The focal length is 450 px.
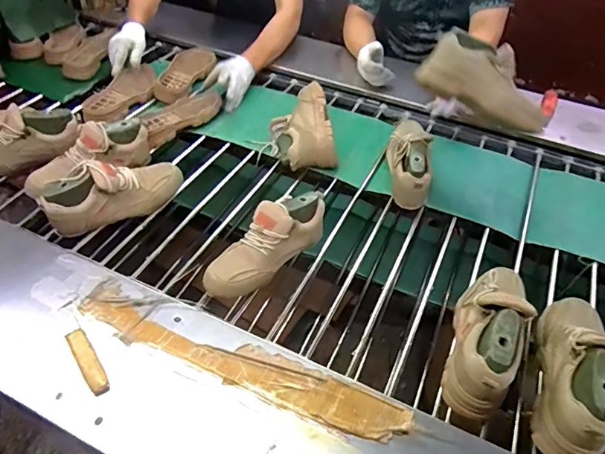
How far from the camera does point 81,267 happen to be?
2.678ft

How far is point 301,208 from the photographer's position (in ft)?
2.78

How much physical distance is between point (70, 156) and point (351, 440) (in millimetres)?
807

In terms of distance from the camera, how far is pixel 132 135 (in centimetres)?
102.5

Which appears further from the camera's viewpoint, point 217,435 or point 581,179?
point 581,179

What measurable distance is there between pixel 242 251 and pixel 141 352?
23.9cm

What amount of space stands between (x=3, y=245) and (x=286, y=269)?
68.6 centimetres

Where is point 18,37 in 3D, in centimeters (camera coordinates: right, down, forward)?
(-98.4, -65.6, 155.4)

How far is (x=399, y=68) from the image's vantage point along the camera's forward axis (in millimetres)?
1529

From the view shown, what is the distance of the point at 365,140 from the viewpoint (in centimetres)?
122.1

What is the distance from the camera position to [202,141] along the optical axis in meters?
1.20

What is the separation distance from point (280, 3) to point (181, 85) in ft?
1.43

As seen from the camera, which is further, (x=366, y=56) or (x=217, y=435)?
(x=366, y=56)

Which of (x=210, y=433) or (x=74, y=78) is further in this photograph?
(x=74, y=78)

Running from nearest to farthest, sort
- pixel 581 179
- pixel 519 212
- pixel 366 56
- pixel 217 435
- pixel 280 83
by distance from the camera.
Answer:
pixel 217 435
pixel 519 212
pixel 581 179
pixel 366 56
pixel 280 83

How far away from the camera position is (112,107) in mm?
1229

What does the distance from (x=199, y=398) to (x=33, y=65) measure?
1.33m

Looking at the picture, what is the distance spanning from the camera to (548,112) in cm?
132.2

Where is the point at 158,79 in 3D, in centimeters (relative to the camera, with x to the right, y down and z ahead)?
(-42.1, -43.3, 131.7)

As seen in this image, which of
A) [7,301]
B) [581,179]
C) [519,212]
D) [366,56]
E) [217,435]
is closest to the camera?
[217,435]

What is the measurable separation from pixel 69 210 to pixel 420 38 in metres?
1.33

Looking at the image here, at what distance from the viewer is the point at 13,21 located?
152.5 centimetres

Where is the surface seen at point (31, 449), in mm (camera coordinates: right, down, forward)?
(-791, 648, 1309)
